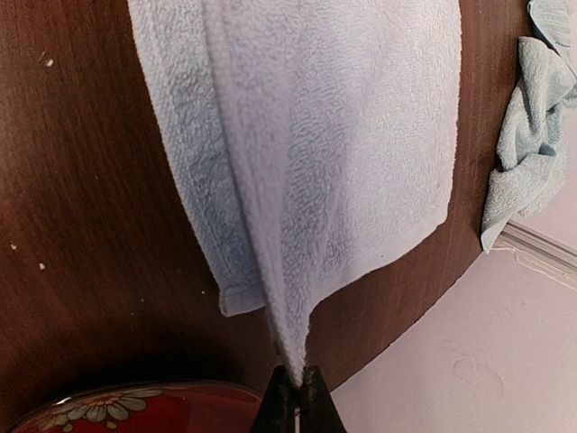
Question: Which is closer: the surface at (395, 205), the surface at (80, 41)?
Answer: surface at (80, 41)

Question: Give me the range from the camera to the surface at (199, 317). (in m) Roughly is fine. Just the number.
Answer: 0.12

Question: Depth-wise, the surface at (528, 226) or the surface at (50, 339): which comes first?
Answer: surface at (50, 339)

Question: Work out how far the surface at (241, 37) is from the camera's viewpoint. (in m) Roughly is fine. Just the number.
Answer: 0.08

Question: Tell me the distance between the surface at (528, 226) and the surface at (80, 41). (in m) Roughly is fine. Just the number.
Answer: 0.60

Question: Report the point-to-point distance between the surface at (199, 317) and the surface at (395, 205). (in m) Roughly is fine. Just the number.
Answer: 0.11

Question: what depth is the surface at (328, 400) at
(in m) Roughly is fine. Just the number.
Answer: 0.07

